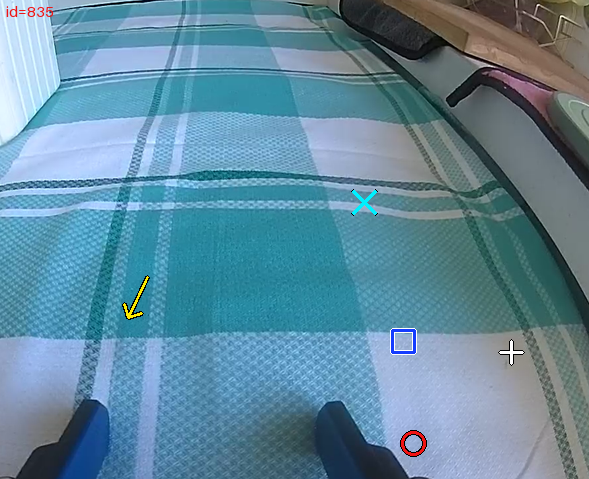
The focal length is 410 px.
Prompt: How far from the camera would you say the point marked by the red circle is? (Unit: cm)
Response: 11.4 cm

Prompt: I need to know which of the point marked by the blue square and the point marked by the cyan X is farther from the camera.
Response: the point marked by the cyan X

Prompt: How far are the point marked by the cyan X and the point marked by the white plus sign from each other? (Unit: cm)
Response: 9.9 cm

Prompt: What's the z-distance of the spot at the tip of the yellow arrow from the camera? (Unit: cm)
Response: 13.1 cm

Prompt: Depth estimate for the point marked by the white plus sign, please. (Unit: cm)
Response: 14.6 cm

